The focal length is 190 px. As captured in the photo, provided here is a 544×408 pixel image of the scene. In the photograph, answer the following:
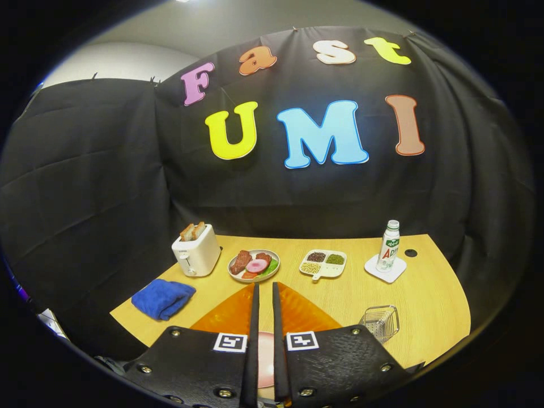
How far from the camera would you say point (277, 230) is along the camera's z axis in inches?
36.74

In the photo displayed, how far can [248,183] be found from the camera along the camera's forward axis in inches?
35.93

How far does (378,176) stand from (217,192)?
2.664 ft

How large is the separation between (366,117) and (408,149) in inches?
9.79

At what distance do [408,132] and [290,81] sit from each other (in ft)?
1.977

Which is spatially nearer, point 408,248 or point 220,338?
point 220,338

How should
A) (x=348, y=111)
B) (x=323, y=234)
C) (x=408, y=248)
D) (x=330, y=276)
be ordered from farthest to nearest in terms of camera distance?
(x=323, y=234), (x=348, y=111), (x=408, y=248), (x=330, y=276)

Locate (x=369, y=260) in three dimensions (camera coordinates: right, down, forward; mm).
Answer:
(360, 236, 589)

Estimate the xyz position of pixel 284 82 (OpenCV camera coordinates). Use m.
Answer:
(0.062, -0.669, 0.707)

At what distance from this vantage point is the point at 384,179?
0.703 m

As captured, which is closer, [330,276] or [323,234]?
[330,276]

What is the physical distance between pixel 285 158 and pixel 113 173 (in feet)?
3.078

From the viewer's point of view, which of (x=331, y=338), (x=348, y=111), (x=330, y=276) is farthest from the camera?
(x=348, y=111)

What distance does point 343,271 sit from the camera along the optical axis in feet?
1.891

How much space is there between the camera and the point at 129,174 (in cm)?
83.8

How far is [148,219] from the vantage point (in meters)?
0.957

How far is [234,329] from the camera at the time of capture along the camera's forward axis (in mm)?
75

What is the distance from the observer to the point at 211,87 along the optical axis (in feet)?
2.688

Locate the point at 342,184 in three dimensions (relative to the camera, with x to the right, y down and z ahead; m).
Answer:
(0.309, -0.100, 0.771)

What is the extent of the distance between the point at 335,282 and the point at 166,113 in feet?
4.588

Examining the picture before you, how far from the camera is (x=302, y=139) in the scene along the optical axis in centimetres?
77.0

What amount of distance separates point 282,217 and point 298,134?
458 millimetres

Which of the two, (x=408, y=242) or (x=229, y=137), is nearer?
(x=408, y=242)
